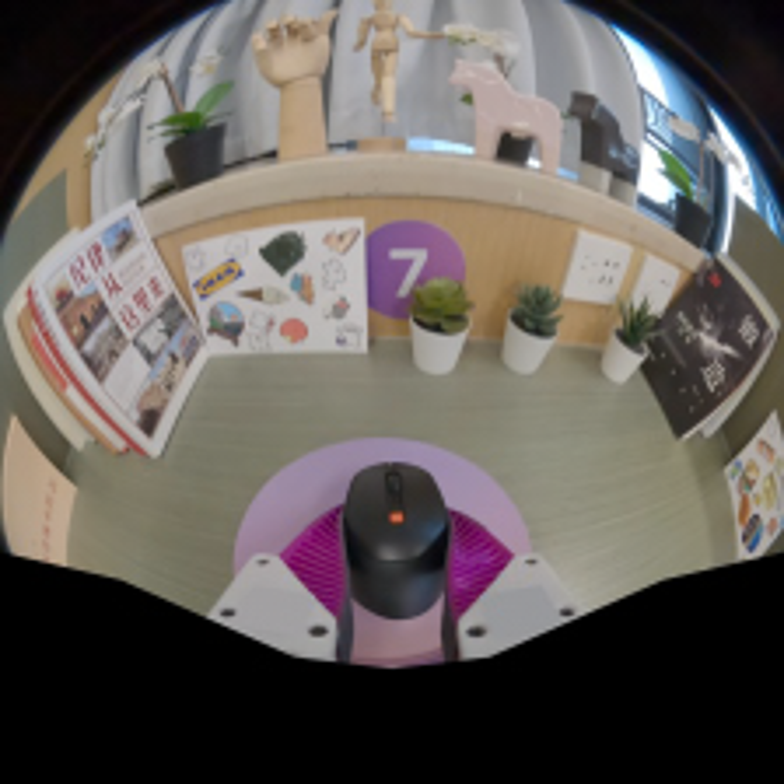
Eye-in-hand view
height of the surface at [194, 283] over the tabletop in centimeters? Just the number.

10

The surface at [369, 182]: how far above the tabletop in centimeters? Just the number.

19

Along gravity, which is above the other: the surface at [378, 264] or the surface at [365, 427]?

surface at [378, 264]

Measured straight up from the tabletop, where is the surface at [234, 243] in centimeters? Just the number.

14

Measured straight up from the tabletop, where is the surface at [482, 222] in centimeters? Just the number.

15

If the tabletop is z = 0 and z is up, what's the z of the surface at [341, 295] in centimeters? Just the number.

7

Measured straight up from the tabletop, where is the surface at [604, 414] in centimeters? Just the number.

0

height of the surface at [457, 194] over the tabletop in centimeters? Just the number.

18

